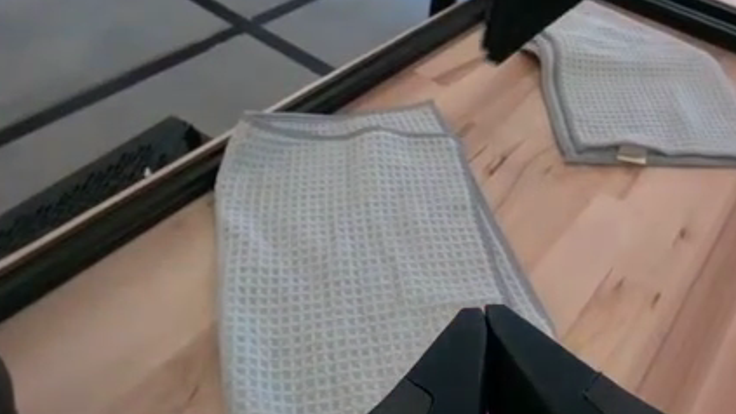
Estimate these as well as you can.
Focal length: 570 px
The off-center distance of the light grey towel near (x=362, y=246) from the gripper centerline is 5.8cm to the left.
The remaining forward travel before the fingers are even with the light grey towel near (x=362, y=246) is 27.9cm.
